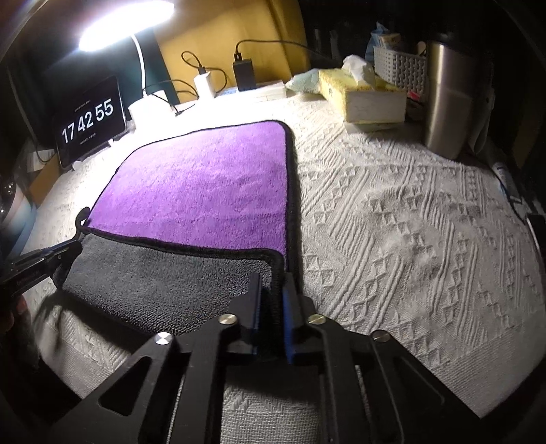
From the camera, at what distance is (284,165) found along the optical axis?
223 mm

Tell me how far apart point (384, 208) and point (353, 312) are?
0.10 meters

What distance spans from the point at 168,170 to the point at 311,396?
292 millimetres

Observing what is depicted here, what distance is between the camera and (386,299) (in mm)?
124

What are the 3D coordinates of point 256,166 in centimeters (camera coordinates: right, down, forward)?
(-1.6, -6.2, 22.9)

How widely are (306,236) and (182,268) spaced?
0.338 feet

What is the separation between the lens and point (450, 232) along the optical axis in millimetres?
143

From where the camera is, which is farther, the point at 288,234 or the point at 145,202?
the point at 145,202

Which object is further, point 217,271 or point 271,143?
point 271,143

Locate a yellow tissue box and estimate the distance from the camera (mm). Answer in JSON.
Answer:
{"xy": [362, 94], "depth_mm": 205}

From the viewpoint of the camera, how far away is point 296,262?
0.15 metres

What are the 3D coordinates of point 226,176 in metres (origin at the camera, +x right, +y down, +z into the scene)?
(-0.050, -0.051, 0.225)

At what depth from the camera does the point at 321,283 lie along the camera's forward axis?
0.14m

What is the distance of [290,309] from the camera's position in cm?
8.8

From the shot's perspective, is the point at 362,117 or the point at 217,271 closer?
the point at 217,271

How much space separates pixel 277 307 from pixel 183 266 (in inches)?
3.29

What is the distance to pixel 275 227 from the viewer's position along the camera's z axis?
0.570ft

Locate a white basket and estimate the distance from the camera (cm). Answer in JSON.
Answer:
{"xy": [399, 67], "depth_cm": 26.0}

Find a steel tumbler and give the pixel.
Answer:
(450,102)

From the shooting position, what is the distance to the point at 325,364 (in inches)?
2.23
